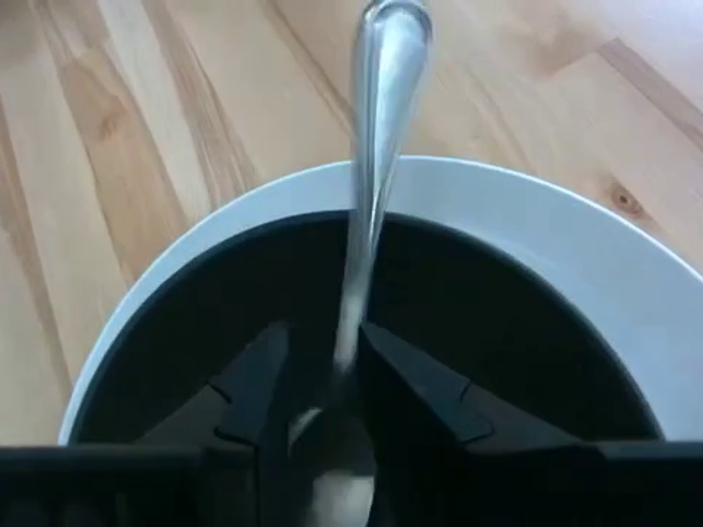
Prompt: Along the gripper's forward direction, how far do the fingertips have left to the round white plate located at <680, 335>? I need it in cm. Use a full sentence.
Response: The along-axis distance from the fingertips to the round white plate located at <680, 335> works out to 3.9 centimeters.

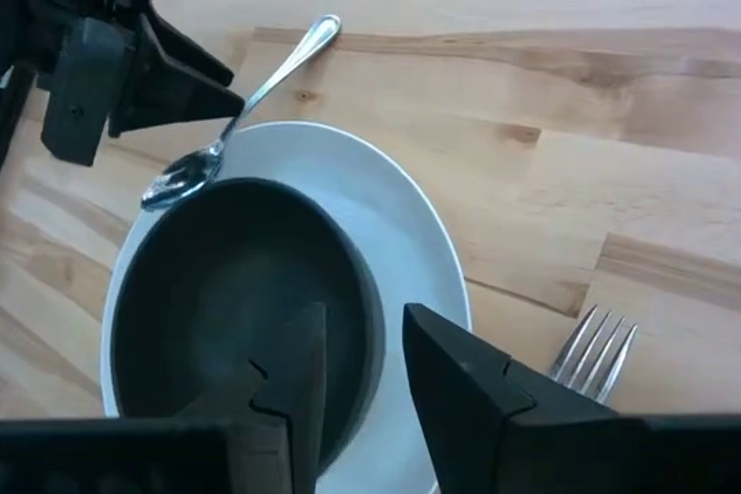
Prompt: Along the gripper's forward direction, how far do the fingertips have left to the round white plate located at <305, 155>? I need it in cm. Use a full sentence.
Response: The along-axis distance from the fingertips to the round white plate located at <305, 155> works out to 18.6 centimeters.

